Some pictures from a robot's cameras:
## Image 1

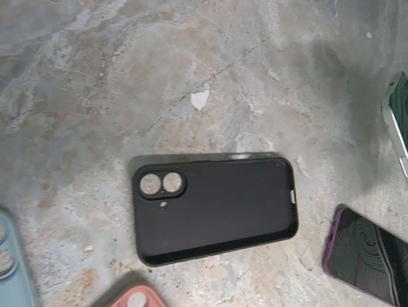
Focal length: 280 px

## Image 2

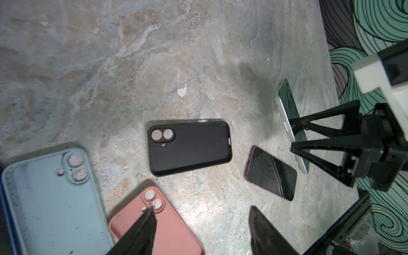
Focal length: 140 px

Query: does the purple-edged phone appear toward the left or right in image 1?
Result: right
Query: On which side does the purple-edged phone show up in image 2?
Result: right
